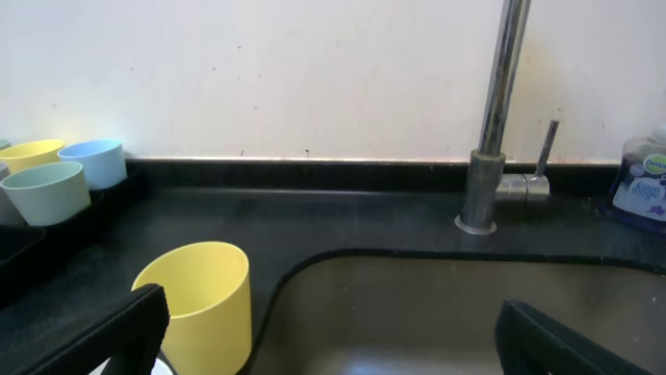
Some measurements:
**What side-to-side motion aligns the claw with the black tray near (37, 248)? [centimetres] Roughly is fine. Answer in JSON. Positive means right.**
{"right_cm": -30}

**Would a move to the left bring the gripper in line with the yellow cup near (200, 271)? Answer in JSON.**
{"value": true}

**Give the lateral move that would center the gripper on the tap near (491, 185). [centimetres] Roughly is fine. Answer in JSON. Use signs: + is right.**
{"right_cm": 17}

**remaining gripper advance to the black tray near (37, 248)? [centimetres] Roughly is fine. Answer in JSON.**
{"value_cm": 20}

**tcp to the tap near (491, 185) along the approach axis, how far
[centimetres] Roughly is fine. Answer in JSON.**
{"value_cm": 27}

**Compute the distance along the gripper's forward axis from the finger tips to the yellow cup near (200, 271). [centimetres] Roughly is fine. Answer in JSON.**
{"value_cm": 13}

